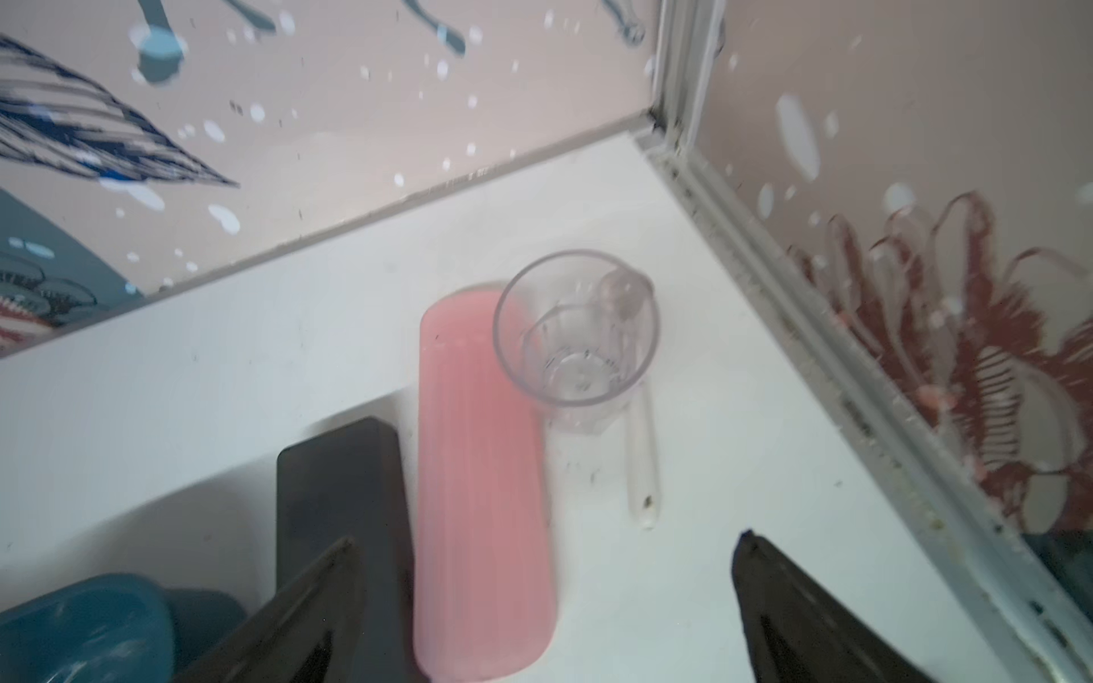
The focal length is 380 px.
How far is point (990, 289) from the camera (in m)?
0.229
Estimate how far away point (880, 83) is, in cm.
24.5
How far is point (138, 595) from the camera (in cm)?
17.6
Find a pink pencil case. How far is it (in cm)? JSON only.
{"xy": [484, 575], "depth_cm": 22.5}
